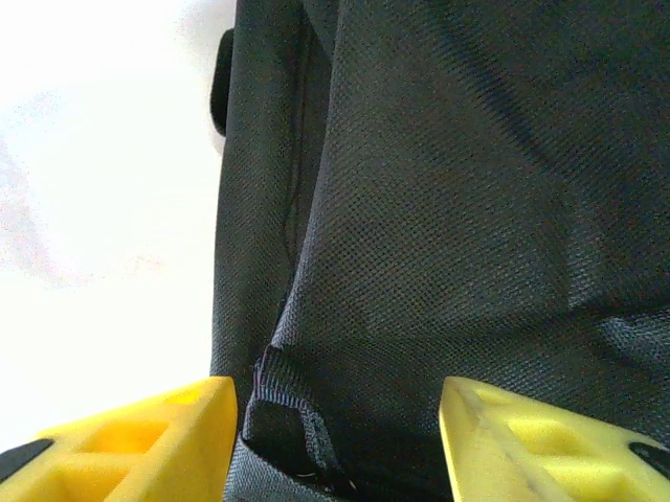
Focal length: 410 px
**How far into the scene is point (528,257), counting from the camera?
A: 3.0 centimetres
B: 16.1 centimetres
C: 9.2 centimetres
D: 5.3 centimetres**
C

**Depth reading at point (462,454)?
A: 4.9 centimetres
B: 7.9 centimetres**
B

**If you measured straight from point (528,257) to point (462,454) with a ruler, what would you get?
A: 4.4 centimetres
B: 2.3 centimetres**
A

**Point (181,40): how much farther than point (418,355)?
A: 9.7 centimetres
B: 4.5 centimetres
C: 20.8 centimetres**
A

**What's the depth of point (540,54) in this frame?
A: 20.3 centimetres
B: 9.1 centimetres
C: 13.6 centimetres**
B

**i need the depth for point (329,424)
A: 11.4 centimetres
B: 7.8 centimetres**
A

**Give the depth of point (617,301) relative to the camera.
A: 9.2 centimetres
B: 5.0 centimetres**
A

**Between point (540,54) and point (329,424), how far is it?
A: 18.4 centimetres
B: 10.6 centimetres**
B

